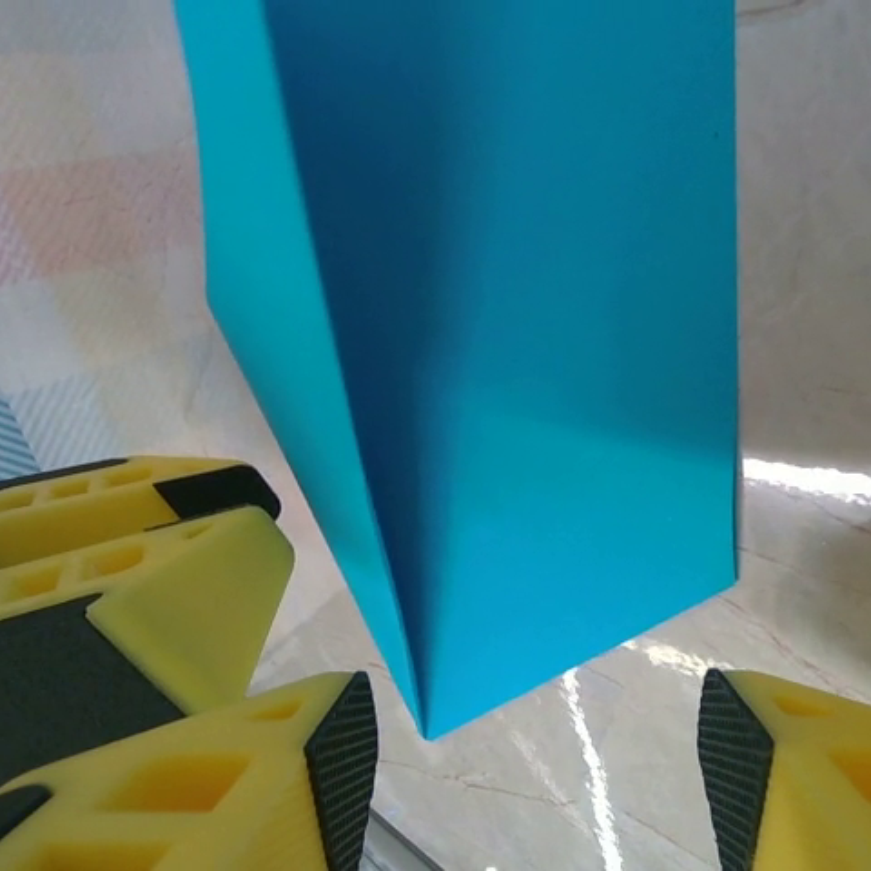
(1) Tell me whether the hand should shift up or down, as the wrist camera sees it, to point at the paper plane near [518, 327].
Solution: up
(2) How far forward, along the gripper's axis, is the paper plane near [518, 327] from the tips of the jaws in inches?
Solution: approx. 1.4 in
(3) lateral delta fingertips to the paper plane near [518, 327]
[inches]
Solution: left: 0.1 in
